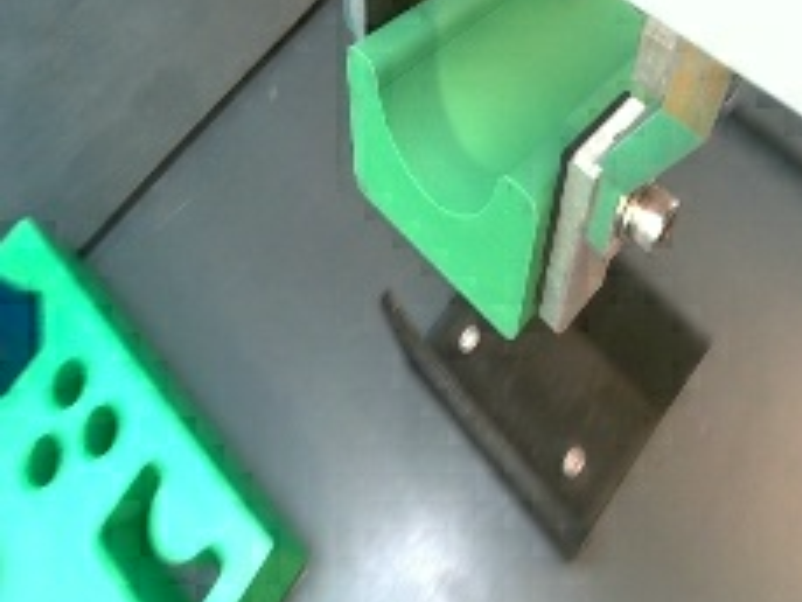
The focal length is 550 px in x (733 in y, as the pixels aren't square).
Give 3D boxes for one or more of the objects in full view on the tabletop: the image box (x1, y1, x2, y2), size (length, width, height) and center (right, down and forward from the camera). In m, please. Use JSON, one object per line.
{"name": "black metal bracket", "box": [382, 262, 707, 556], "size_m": [0.116, 0.109, 0.067], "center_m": [0.075, 0.019, 0.275]}

